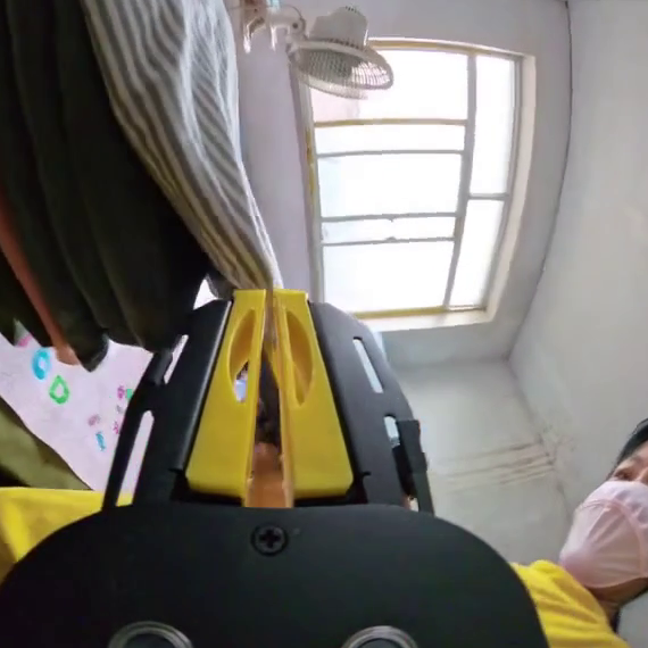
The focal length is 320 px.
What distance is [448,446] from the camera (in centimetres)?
278.8

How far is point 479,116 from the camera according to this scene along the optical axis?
215.0cm

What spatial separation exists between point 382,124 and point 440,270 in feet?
4.741

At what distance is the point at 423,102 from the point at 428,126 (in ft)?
0.621

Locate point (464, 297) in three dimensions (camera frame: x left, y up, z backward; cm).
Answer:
(-147.4, 25.4, -323.9)

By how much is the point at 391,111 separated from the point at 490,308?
214.1cm

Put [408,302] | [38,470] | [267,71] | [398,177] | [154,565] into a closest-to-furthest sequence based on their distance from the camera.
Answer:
[154,565], [38,470], [267,71], [398,177], [408,302]

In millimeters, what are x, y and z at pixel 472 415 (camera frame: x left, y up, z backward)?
(-1497, -907, -3029)

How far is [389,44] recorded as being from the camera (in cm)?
176.5

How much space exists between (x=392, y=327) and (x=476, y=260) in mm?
1060

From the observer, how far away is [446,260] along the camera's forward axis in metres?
2.947

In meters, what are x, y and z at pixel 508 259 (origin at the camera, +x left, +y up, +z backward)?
(-1.758, 0.556, -2.775)

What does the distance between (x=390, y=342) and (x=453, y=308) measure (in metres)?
0.764

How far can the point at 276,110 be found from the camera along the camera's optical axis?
195.6 cm

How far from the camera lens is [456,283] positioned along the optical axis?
3.134 meters

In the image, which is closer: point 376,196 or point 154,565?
point 154,565

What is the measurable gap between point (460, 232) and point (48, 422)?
306.7 centimetres

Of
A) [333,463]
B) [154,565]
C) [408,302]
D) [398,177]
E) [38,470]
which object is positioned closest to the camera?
[154,565]

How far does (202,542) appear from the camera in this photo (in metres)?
0.046

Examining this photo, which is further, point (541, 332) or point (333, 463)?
point (541, 332)

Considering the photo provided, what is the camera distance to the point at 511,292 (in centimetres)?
295.7

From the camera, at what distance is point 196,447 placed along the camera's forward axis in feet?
0.222

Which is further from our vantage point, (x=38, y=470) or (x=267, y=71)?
(x=267, y=71)
